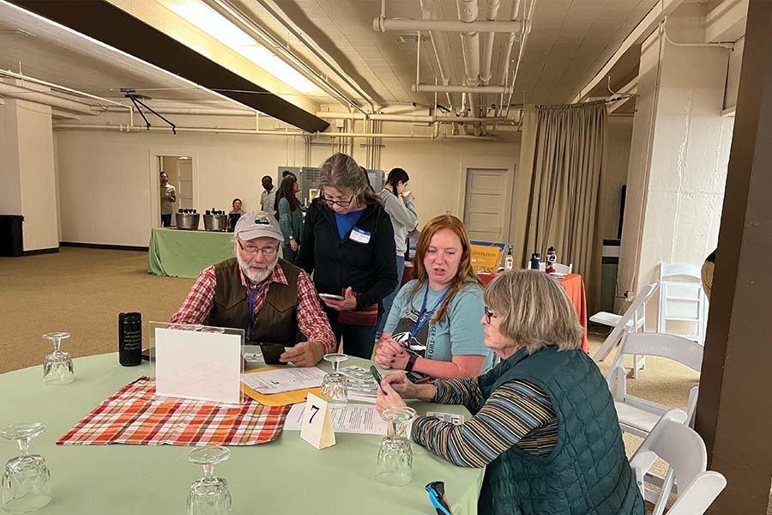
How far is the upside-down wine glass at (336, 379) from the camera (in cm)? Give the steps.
Opposite edges: (335, 353), (334, 405)
True span ≈ 16.1 cm
Span in pixels = sqrt((335 - 334)^2 + (405 - 353)^2) = 52 px
Focal length ≈ 510 px
Distance = focal length * true span / span in pixels = 510 * 16.1 / 52 = 157.9 cm
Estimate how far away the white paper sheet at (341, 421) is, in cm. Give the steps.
Opposite edges: (286, 416), (385, 422)
True span ≈ 28.1 cm
Span in pixels = sqrt((385 - 286)^2 + (422 - 416)^2) = 99 px
Distance = focal length * true span / span in pixels = 510 * 28.1 / 99 = 144.8 cm
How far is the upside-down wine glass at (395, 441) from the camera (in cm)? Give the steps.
Opposite edges: (397, 408), (393, 486)
True span ≈ 17.4 cm
Span in pixels = sqrt((397 - 393)^2 + (486 - 408)^2) = 78 px
Distance = focal length * true span / span in pixels = 510 * 17.4 / 78 = 113.8 cm
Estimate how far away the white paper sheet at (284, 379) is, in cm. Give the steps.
Opposite edges: (244, 384), (326, 373)
True span ≈ 28.0 cm
Span in pixels = sqrt((326 - 244)^2 + (384 - 373)^2) = 83 px
Distance = focal length * true span / span in pixels = 510 * 28.0 / 83 = 172.0 cm
